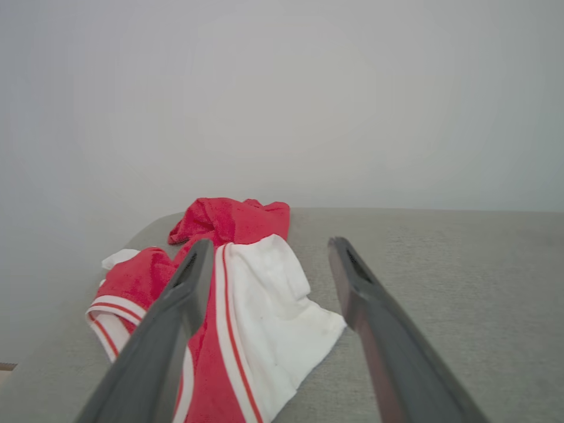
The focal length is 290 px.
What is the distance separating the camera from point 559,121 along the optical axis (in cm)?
50.5

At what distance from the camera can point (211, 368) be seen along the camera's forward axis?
0.232 meters

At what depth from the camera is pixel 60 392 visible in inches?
9.39

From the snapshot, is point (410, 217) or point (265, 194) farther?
point (265, 194)

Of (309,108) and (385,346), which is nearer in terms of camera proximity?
(385,346)

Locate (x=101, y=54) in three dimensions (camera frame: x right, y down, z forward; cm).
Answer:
(-34.3, -29.9, 52.3)

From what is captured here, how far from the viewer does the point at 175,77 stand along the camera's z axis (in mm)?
524

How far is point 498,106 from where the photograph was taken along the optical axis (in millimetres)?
502

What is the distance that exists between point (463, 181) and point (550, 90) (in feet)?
0.662

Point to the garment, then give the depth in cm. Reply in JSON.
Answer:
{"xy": [249, 299], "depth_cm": 26.0}

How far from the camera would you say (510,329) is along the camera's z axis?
25.1 centimetres

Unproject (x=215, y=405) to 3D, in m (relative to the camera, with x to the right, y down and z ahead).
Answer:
(-0.049, 0.143, 0.213)

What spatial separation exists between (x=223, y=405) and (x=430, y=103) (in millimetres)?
538

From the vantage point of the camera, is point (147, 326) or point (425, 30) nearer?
point (147, 326)

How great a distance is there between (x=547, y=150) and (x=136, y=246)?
0.735 metres

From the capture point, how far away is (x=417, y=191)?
589 mm

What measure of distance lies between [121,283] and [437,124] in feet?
1.810

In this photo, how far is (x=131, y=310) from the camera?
0.904 feet
